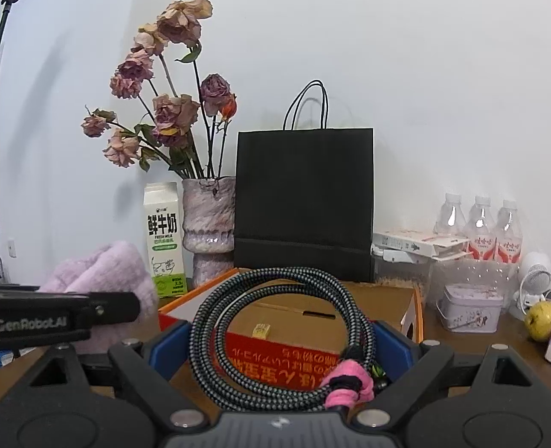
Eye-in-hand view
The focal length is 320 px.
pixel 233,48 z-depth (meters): 0.674
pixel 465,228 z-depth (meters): 0.542
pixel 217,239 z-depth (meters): 0.617
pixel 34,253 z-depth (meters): 1.102
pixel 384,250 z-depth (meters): 0.510
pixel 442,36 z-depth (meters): 0.511
